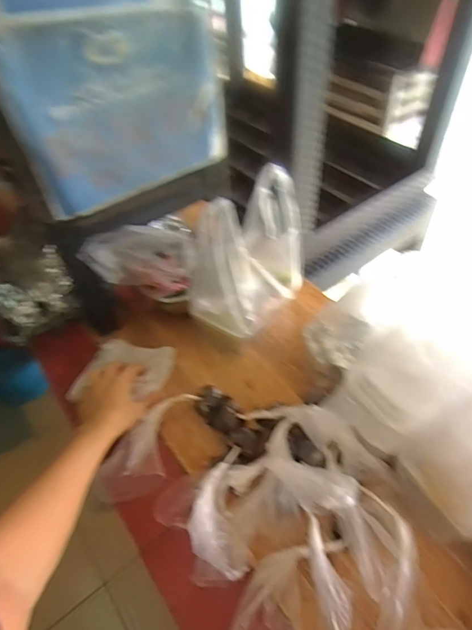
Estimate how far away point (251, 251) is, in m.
0.586
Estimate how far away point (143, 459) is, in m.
0.576
